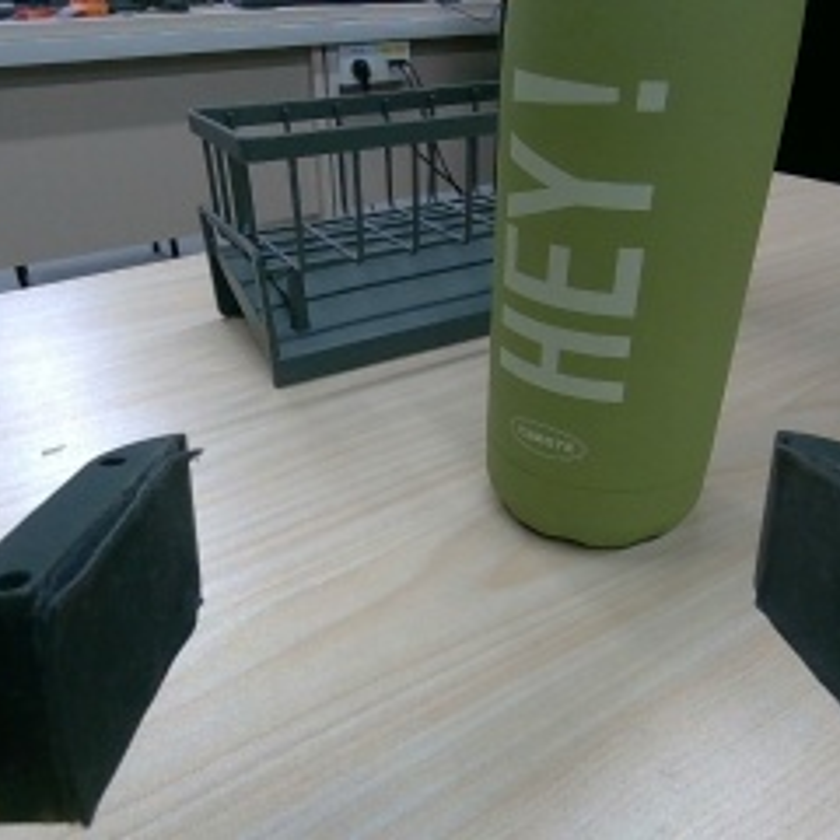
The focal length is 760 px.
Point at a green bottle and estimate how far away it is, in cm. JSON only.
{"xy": [645, 78], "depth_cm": 16.2}
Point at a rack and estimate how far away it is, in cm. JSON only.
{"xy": [351, 260], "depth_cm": 39.0}
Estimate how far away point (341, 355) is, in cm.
33.9
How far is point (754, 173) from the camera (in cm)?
17.9
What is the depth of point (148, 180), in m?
1.532
